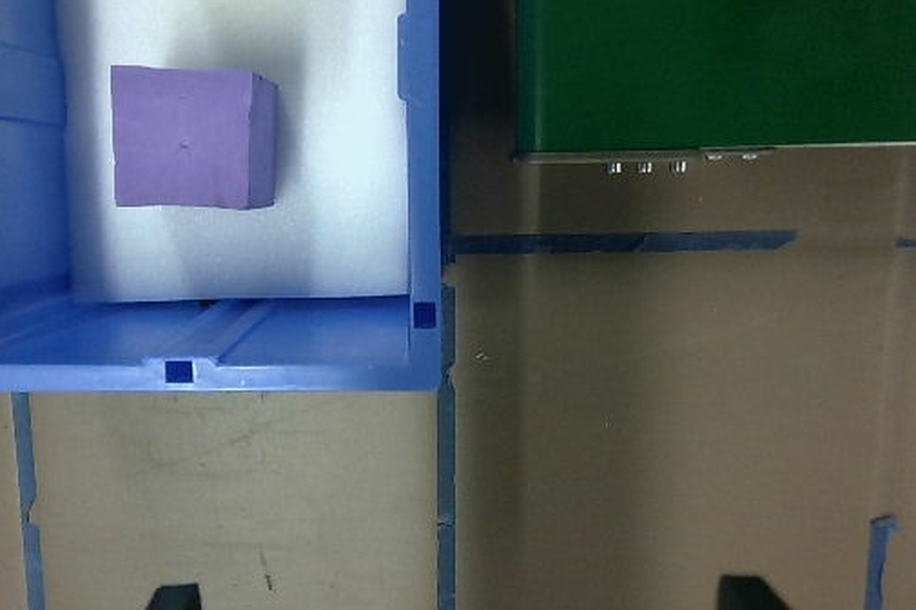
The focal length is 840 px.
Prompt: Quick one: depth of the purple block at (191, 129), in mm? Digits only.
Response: 350

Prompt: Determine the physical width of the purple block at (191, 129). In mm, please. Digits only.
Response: 71

